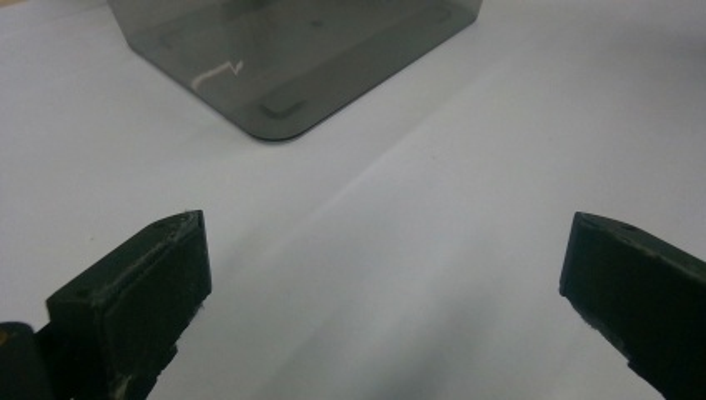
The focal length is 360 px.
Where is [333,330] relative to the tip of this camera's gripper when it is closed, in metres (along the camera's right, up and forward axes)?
(-0.017, -0.041, 0.022)

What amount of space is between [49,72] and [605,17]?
1.377 ft

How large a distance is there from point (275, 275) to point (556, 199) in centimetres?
14.1

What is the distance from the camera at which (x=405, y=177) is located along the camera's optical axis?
0.602 feet

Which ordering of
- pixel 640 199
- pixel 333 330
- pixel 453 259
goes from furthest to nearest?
1. pixel 640 199
2. pixel 453 259
3. pixel 333 330

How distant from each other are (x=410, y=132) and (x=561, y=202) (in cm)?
8.6

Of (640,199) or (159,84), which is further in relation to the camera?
(159,84)

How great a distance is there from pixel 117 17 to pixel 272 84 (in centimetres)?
10.9

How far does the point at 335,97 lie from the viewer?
0.218 m

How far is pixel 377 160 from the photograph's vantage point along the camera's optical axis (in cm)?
19.0

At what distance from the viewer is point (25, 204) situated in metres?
0.164

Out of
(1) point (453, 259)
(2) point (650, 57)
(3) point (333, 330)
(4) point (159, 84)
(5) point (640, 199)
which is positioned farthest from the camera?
(2) point (650, 57)

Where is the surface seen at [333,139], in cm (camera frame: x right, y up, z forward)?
(-1.1, 3.3, 19.8)

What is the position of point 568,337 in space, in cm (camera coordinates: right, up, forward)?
(8.3, -5.3, 13.8)

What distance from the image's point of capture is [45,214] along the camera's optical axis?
16.1cm

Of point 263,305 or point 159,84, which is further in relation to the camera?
point 159,84

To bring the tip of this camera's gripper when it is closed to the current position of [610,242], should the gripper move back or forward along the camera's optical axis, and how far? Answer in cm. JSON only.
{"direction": "back", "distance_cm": 4.5}

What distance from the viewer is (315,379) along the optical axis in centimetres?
12.5

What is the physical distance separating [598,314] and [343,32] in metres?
0.247

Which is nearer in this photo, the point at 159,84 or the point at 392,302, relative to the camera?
the point at 392,302

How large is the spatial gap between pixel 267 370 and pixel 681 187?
0.222m

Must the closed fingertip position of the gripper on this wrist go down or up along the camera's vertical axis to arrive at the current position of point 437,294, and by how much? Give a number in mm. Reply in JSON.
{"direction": "down", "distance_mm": 30}

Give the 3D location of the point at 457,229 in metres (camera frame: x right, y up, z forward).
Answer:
(0.048, -0.013, 0.166)

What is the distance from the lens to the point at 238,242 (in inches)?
6.16

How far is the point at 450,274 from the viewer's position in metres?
0.152

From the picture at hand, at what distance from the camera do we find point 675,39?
28.5 cm

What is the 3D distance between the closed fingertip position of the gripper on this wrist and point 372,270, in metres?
0.044
